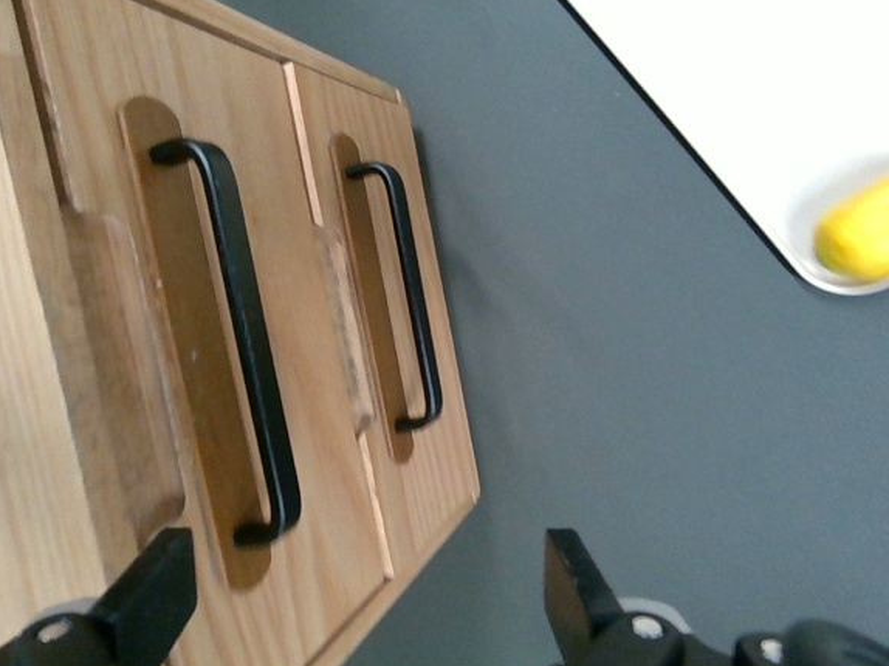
Operator: how much to nudge the hand left or right for the handle seen at (216, 171)
Measure in mm. Leave out the unit. Count right as positive.
Robot: -62
Operator: In the direction the gripper is pointing, how far off is the handle seen at (216, 171) (mm)? Leave out the unit.
Robot: 88
